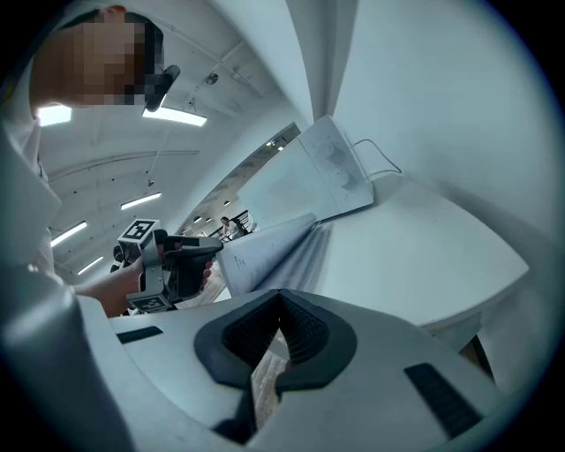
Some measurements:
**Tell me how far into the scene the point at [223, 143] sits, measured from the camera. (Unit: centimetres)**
about 309.2 centimetres

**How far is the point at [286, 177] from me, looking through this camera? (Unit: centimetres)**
about 38.7 centimetres

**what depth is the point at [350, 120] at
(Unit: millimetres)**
about 828 millimetres

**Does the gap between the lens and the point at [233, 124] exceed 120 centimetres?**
yes

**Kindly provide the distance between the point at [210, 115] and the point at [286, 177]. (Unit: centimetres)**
about 342.7 centimetres

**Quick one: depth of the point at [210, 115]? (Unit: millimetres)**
about 2341 millimetres

